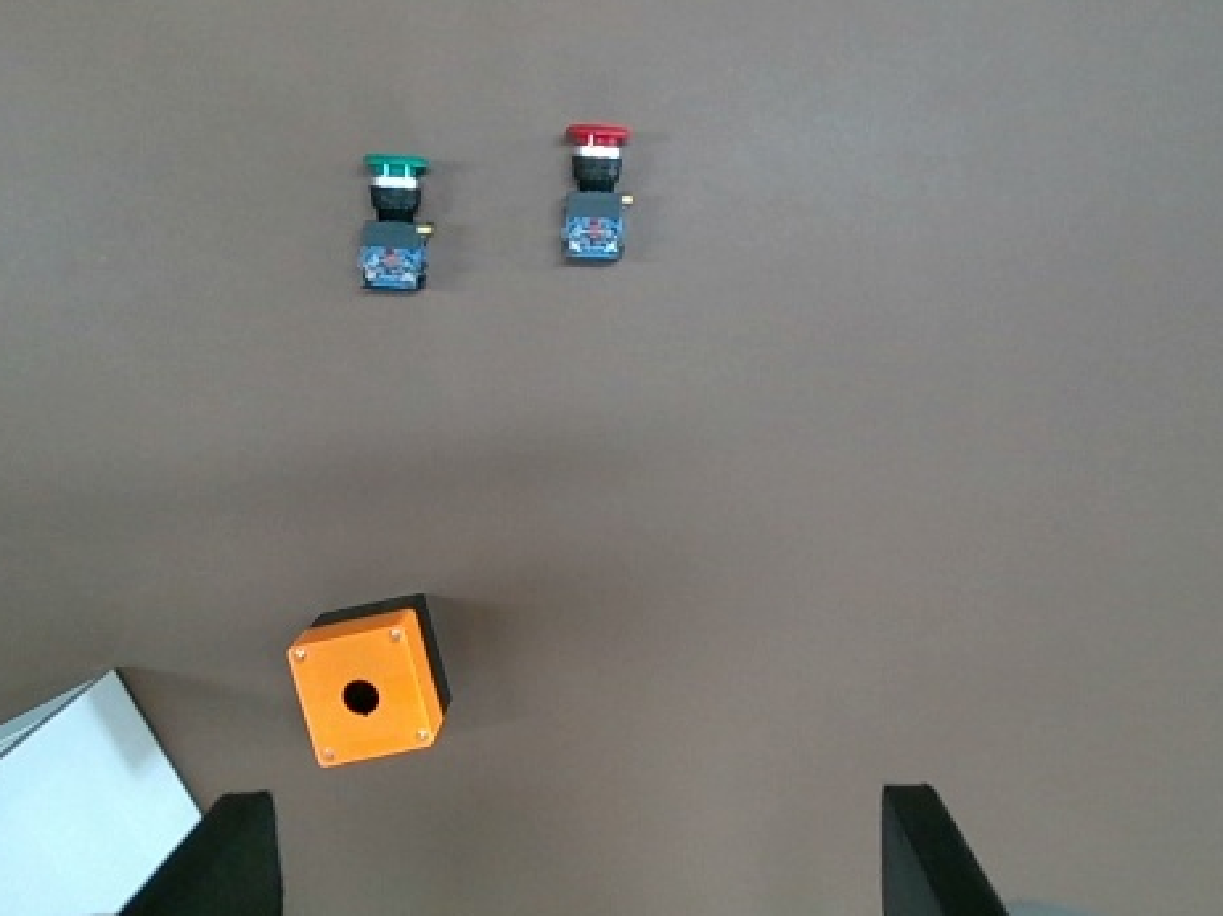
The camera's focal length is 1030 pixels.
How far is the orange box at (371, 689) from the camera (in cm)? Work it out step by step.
Physical size ≈ 9.0 cm
Edge pixels: (354, 610), (385, 755)
Size in the image = √((385 − 354)² + (755 − 610)²) = 148 px
Distance from the camera = focal length × physical size / size in the image = 1030 × 9.0 / 148 = 62.6 cm
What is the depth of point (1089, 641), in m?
0.674
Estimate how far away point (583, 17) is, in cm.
60.9
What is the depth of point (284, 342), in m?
0.640
